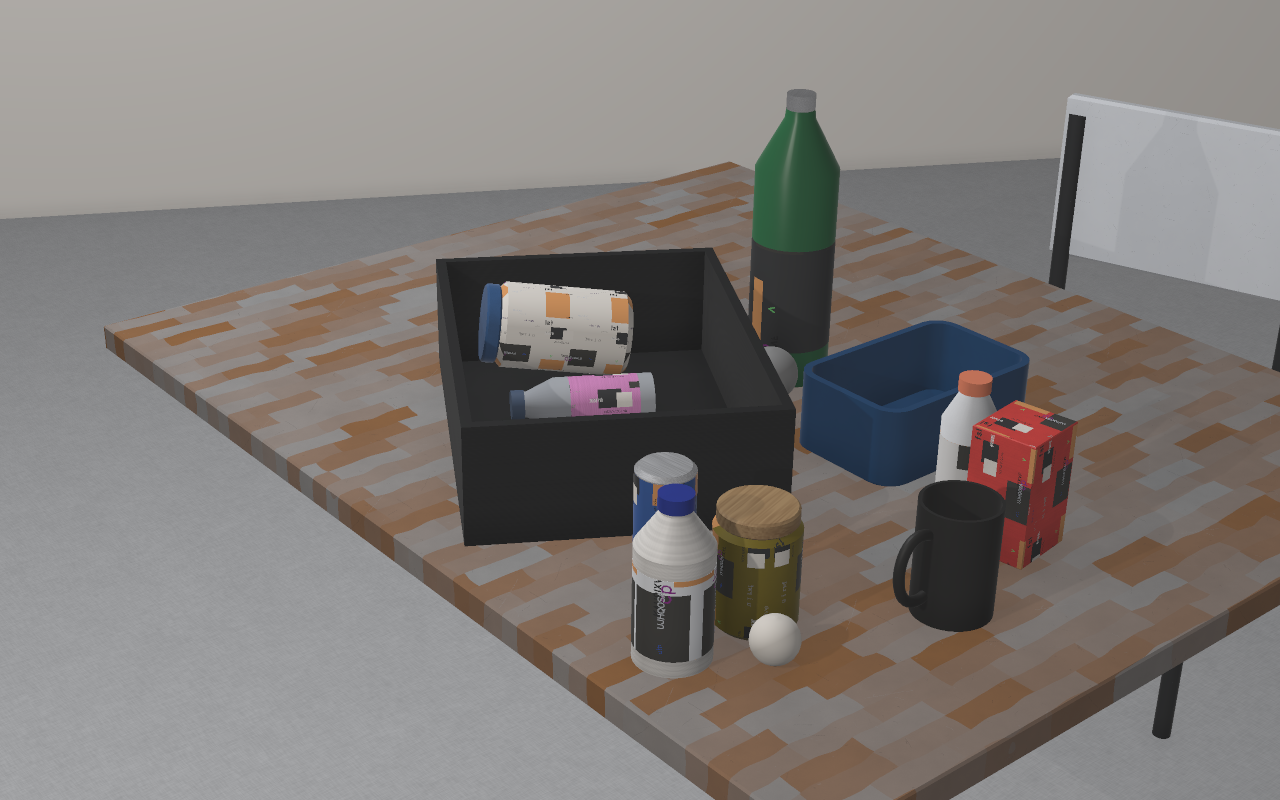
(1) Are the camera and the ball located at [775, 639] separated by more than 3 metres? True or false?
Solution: false
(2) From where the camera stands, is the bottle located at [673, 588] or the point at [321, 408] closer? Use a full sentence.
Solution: Comparing the bottle located at [673, 588] with the point at [321, 408], the nearer to the camera is the bottle located at [673, 588].
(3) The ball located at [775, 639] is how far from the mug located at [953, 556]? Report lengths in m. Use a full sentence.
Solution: The mug located at [953, 556] and the ball located at [775, 639] sit about 0.17 metres from each other.
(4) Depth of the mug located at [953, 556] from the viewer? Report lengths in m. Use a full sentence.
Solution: In this image, the depth of the mug located at [953, 556] is roughly 1.52 metres.
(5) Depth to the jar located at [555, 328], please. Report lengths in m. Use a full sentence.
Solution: The jar located at [555, 328] sits 1.83 metres from the camera.
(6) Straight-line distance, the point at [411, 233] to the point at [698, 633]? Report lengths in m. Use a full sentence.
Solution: A string stretched from the point at [411, 233] to the point at [698, 633] would measure 3.35 metres.
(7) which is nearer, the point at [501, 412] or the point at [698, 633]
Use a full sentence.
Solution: Between the point at [501, 412] and the point at [698, 633], the one closer to the camera is the point at [698, 633].
